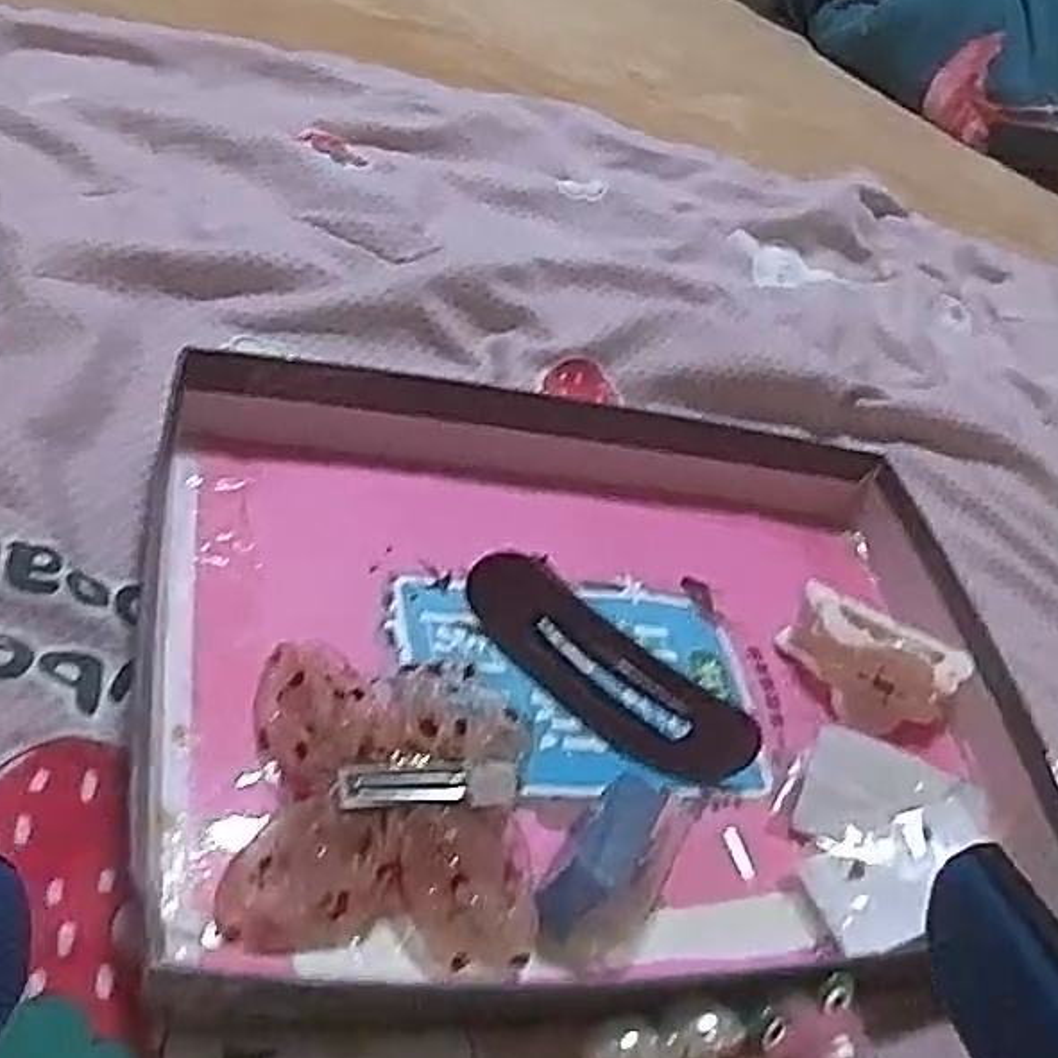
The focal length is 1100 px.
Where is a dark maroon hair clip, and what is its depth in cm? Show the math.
Location: (611, 675)
Edges: (467, 574), (738, 776)
Apparent size = √((738 − 467)² + (776 − 574)²) = 338 px
Real size ≈ 11.2 cm
Distance from the camera = focal length × real size / apparent size = 1100 × 11.2 / 338 = 36.4 cm
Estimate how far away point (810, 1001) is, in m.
0.271
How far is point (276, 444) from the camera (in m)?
0.406
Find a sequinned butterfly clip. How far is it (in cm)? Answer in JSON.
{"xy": [373, 819], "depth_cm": 28.3}
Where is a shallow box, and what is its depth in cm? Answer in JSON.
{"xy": [527, 416], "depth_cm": 42.2}
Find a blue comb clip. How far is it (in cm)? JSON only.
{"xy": [607, 863], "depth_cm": 28.2}
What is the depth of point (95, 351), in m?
0.391
